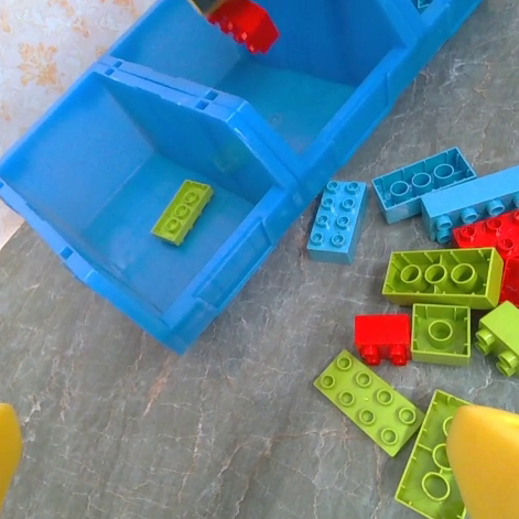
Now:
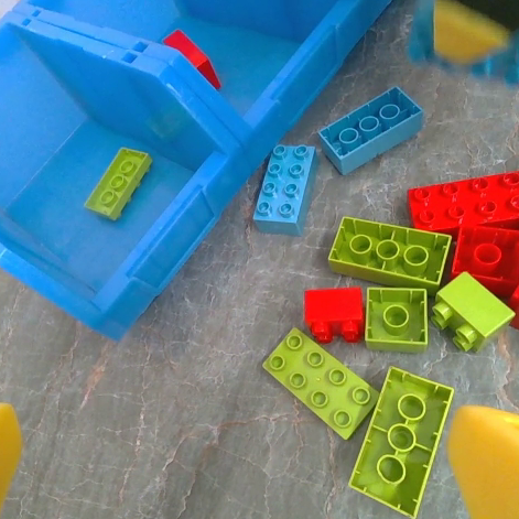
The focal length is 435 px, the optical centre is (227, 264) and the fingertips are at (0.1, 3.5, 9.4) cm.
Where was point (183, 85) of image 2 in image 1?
[248, 129]
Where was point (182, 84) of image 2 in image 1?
[247, 128]
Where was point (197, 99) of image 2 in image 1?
[260, 141]
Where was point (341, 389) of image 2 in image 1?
[388, 409]
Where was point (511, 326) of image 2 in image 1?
out of view
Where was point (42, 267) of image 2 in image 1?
[120, 286]
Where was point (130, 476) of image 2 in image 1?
[188, 480]
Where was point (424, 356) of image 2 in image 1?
[470, 382]
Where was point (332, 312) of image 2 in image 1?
[380, 336]
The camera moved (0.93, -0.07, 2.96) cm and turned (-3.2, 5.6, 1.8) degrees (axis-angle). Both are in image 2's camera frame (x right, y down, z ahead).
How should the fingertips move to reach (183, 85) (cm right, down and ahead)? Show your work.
Match in image 1: (248, 129)
Lens distortion: small
Corrected for the turn = (248, 129) rotated by (3.2, -5.6, -1.8) degrees = (201, 102)
Disparity in x = 201 - 183 = 18 px
Pixels from centre = 201 - 227 = -26 px
Depth = (focal length * move right - pixels from centre * move ahead) / disparity = (435 * 0.93 - (-26) * 2.96) / 18 = (404.55 - (-76.96)) / 18 = 481.51 / 18 = 26.8 cm
Right of the camera = (x - centre x) * depth / focal length = (183 - 227) * 26.8 / 435 = -2.7 cm
Down from the camera = (y - centre y) * depth / focal length = (85 - 264) * 26.8 / 435 = -11.0 cm
Offset = (right, down, depth) - fingertips = (-2.7, -11.0, 26.8) - (0.1, 3.5, 9.4) = (-2.8, -14.5, 17.4) cm
Is that point where the fingertips would close? no
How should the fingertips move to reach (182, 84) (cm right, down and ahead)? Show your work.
Match in image 1: (247, 128)
Lens distortion: small
Corrected for the turn = (247, 128) rotated by (3.2, -5.6, -1.8) degrees = (200, 101)
Disparity in x = 200 - 182 = 18 px
Pixels from centre = 200 - 227 = -27 px
Depth = (focal length * move right - pixels from centre * move ahead) / disparity = (435 * 0.93 - (-27) * 2.96) / 18 = (404.55 - (-79.92)) / 18 = 484.47 / 18 = 26.9 cm
Right of the camera = (x - centre x) * depth / focal length = (182 - 227) * 26.9 / 435 = -2.8 cm
Down from the camera = (y - centre y) * depth / focal length = (84 - 264) * 26.9 / 435 = -11.1 cm
Offset = (right, down, depth) - fingertips = (-2.8, -11.1, 26.9) - (0.1, 3.5, 9.4) = (-2.9, -14.6, 17.5) cm
Is that point where the fingertips would close? no
